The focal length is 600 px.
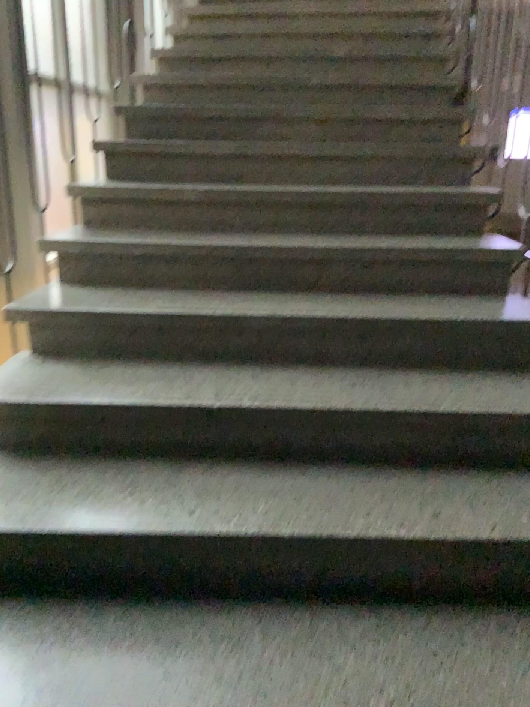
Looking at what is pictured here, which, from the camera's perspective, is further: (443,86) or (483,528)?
(443,86)

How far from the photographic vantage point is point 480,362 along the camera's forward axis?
178 centimetres

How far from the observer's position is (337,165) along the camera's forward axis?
2.57 m

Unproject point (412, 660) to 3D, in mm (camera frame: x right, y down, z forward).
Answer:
(285, 593, 1168)

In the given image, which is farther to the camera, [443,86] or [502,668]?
[443,86]

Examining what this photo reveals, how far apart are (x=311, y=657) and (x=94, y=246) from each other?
1514mm

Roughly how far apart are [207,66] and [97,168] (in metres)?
1.17

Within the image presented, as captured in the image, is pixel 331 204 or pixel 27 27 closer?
pixel 27 27

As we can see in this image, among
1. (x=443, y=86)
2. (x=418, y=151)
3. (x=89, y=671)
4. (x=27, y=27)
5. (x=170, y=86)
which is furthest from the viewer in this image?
(x=170, y=86)

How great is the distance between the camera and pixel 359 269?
6.81 ft

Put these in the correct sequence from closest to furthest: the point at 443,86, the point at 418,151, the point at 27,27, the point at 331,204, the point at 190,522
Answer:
the point at 190,522
the point at 27,27
the point at 331,204
the point at 418,151
the point at 443,86

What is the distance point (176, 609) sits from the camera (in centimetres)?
129

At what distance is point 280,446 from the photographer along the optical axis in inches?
61.2

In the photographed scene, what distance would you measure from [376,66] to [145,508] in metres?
2.79

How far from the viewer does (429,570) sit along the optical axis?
1313 mm

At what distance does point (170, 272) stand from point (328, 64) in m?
1.93

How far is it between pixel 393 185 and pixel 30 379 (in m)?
1.60

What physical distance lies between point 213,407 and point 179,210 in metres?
1.04

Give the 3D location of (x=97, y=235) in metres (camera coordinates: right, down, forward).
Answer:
(-0.62, -0.43, 2.21)

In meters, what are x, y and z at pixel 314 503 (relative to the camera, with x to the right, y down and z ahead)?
(0.11, 0.35, 1.40)

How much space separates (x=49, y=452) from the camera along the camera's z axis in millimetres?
1585

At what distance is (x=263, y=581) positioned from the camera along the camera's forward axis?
4.33 ft

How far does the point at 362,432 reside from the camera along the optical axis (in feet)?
5.04
